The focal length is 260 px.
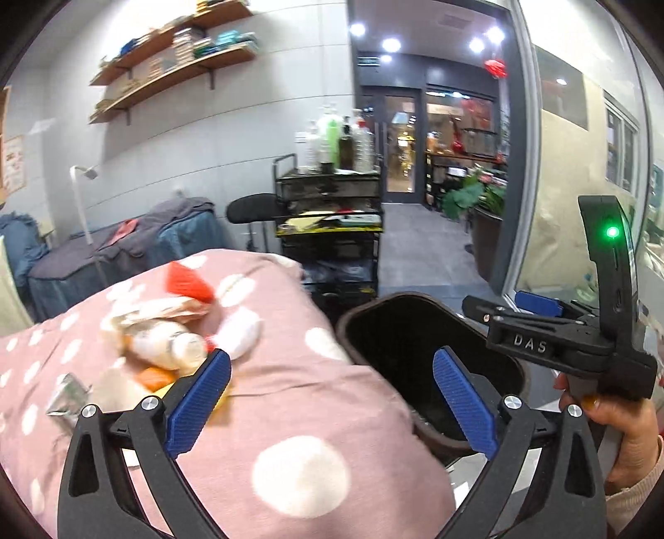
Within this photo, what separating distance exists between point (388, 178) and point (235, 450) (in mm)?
4542

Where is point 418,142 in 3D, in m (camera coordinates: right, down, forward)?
(1.453, -2.309, 3.700)

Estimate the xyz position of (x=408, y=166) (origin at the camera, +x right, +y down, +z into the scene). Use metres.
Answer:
(1.311, -1.946, 3.996)

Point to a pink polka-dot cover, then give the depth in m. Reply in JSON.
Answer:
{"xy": [291, 406], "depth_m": 0.207}

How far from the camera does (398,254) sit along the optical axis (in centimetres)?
246.5

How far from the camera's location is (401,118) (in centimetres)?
360.0

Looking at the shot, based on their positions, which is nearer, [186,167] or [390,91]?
[186,167]

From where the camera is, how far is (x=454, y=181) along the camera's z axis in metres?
3.437

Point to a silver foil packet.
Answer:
(68, 398)

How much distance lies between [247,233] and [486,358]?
1.339m

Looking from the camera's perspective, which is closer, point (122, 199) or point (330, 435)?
point (330, 435)

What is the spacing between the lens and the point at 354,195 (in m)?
0.795

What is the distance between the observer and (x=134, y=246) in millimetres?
716

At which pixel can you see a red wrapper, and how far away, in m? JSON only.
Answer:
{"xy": [186, 281], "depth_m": 0.320}

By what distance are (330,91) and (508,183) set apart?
46.01 inches

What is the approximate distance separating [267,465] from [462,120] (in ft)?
16.214

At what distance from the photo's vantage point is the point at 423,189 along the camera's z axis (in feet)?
13.493

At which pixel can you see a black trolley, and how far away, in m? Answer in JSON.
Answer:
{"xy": [332, 215], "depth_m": 0.712}

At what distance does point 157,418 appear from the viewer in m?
0.057

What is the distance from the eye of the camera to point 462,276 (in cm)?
201.9
